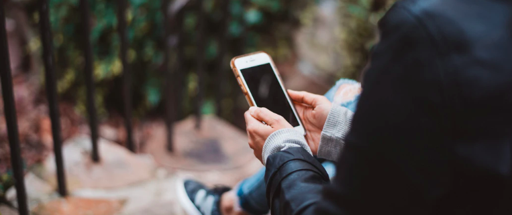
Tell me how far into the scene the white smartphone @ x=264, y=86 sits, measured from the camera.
about 101.0 centimeters

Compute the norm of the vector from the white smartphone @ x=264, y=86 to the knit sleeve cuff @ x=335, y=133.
about 13.5 centimeters

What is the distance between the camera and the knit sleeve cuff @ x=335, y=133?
about 94.7 centimeters

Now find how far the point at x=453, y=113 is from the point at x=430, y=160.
about 5.7 centimeters

